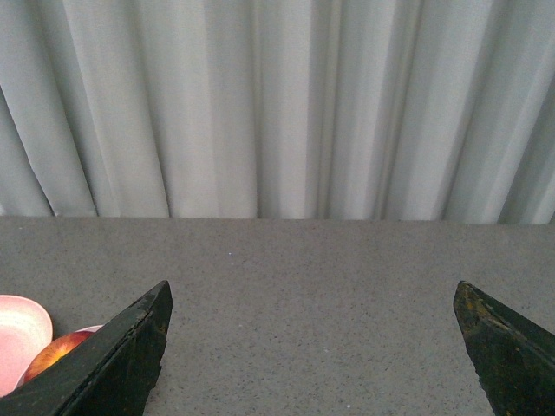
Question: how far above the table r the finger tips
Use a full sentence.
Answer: The fingertips are 0.296 m off the table.

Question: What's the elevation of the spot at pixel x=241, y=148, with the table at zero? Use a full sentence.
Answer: Measured up from the table, the spot at pixel x=241, y=148 is at 0.143 m.

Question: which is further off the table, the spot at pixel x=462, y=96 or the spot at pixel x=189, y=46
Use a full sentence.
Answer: Of the spot at pixel x=462, y=96 and the spot at pixel x=189, y=46, the spot at pixel x=189, y=46 is higher.

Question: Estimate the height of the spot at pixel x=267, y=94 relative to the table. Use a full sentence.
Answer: Measured up from the table, the spot at pixel x=267, y=94 is at 0.235 m.

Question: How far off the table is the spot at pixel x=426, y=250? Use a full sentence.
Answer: Measured up from the table, the spot at pixel x=426, y=250 is at 0.000 m.

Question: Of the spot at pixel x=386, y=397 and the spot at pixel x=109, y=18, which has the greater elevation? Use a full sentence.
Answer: Of the spot at pixel x=386, y=397 and the spot at pixel x=109, y=18, the spot at pixel x=109, y=18 is higher.

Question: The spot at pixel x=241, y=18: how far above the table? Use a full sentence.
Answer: Measured up from the table, the spot at pixel x=241, y=18 is at 0.353 m.

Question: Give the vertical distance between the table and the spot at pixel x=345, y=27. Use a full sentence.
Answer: The spot at pixel x=345, y=27 is 0.341 m above the table.

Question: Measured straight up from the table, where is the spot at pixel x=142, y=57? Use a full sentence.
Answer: Measured up from the table, the spot at pixel x=142, y=57 is at 0.296 m.

